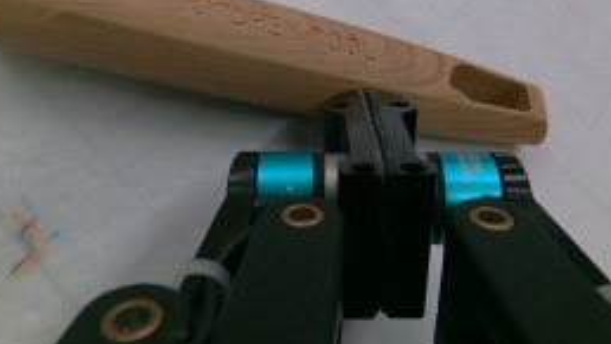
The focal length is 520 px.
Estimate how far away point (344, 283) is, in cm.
7.7
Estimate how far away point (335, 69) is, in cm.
9.3
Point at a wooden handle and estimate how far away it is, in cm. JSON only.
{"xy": [103, 15], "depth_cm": 9.1}
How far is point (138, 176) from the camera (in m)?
0.10
